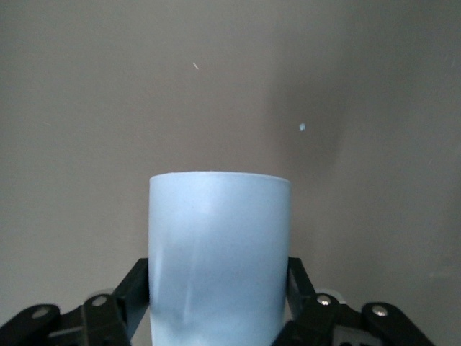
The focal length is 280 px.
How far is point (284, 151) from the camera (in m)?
0.358
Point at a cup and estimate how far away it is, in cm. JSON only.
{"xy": [220, 223], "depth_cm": 11.1}
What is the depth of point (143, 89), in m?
0.353
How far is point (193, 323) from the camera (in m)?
0.113
